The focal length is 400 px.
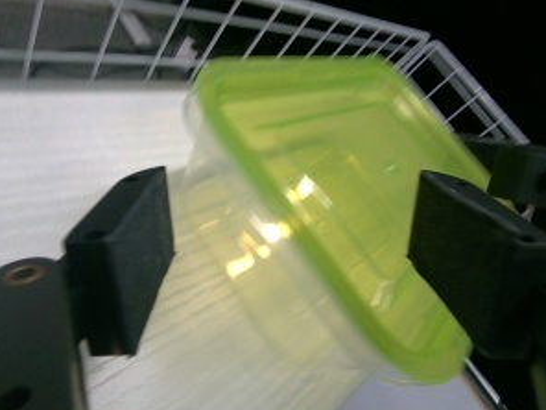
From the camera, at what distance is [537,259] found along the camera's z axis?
2.85 inches

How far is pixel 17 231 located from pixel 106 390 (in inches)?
5.29

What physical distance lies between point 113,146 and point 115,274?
345mm

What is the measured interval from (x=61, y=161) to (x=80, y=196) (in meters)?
0.038

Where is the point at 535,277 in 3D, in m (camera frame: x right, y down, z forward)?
(0.048, 0.013, 0.074)

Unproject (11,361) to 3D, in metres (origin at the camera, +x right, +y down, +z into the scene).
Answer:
(-0.035, 0.021, 0.053)

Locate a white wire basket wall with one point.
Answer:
(244, 28)

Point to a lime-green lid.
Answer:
[336, 187]

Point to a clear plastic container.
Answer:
(262, 290)

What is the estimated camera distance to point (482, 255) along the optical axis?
8.3cm

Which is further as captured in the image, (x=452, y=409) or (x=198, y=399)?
(x=452, y=409)

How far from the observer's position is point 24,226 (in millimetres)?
301

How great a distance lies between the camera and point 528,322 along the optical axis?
77 millimetres

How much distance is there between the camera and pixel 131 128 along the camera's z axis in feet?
1.366

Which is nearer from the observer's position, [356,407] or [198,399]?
[198,399]

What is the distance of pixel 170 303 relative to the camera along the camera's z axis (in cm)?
33.4

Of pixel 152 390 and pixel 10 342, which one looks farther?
pixel 152 390

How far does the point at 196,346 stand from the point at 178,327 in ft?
0.070

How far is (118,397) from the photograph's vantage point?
0.898 feet

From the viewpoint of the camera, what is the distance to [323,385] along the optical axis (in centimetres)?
38.8
